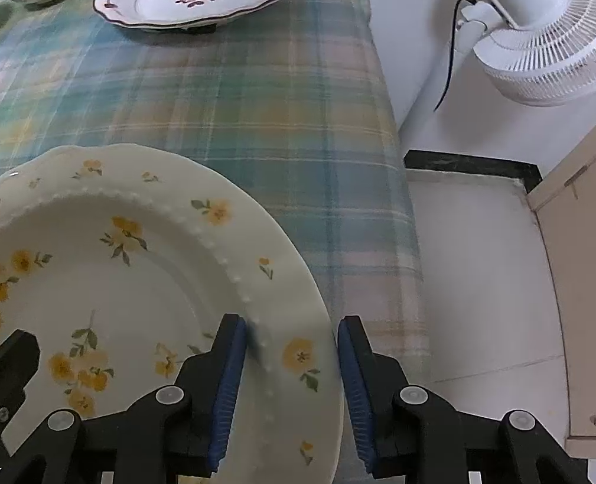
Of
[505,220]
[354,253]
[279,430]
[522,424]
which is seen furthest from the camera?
[505,220]

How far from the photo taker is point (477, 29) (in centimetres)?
42.0

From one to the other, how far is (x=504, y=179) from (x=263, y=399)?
4.153 ft

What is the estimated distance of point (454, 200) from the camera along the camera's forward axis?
105.9 centimetres

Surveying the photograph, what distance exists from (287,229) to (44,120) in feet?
0.630

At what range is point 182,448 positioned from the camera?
6.5cm

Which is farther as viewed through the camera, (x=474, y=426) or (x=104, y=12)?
(x=104, y=12)

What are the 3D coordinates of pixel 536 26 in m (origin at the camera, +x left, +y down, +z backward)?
(-0.327, -0.289, -0.351)

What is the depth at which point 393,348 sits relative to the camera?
0.535 feet

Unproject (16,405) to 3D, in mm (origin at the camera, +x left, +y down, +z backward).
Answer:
(94, 56, -86)

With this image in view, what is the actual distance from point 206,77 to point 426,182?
969 mm

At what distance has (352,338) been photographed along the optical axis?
103 millimetres

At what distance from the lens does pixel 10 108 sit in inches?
8.07

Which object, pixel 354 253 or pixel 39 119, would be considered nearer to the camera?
pixel 354 253

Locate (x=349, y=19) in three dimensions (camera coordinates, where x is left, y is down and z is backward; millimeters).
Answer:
(-44, -184, -260)

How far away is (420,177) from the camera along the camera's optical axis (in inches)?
42.44

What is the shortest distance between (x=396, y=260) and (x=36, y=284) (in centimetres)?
17.3

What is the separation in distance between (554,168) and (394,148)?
1126mm

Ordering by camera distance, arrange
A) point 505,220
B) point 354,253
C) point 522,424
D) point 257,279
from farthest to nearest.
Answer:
point 505,220
point 354,253
point 257,279
point 522,424

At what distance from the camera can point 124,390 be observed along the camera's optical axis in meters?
0.134

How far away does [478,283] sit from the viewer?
37.93 inches

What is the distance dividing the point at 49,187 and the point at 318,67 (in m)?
0.187

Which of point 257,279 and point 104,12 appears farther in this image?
point 104,12
